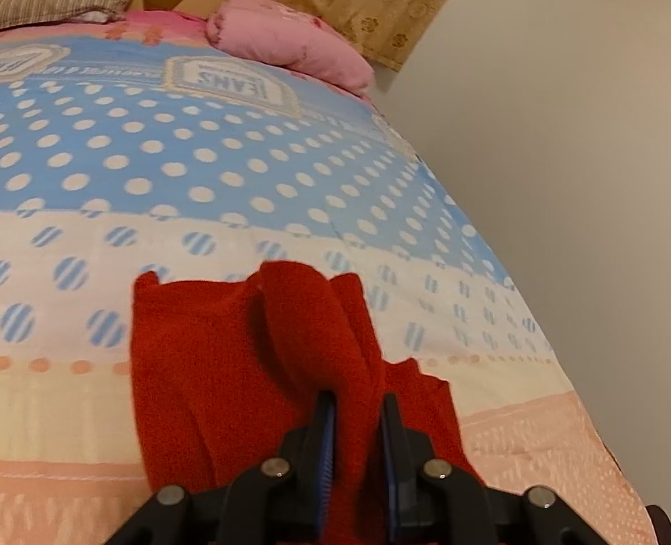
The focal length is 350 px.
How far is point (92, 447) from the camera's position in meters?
0.147

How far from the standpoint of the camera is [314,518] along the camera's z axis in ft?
0.187

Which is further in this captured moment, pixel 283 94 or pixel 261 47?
pixel 261 47

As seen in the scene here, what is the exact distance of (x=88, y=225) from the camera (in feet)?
0.808

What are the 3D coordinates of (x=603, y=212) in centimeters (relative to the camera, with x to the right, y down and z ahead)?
(100.4, -26.6, 99.7)

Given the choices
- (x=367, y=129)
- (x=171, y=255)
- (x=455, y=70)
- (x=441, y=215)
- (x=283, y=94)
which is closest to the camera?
(x=171, y=255)

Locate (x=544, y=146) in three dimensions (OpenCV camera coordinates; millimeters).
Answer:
(887, -578, 1222)

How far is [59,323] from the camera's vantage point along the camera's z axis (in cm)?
18.1

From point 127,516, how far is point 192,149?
40.4cm

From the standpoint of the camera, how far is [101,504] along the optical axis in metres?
0.126

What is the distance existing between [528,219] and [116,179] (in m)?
1.447

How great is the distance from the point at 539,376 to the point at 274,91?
2.544 feet

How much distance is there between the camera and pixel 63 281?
20.1 centimetres

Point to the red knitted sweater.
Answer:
(231, 370)

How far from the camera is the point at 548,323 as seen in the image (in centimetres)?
118.5

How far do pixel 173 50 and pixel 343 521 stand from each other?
95.2 cm

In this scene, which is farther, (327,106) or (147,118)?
(327,106)

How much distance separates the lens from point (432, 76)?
156.5 centimetres
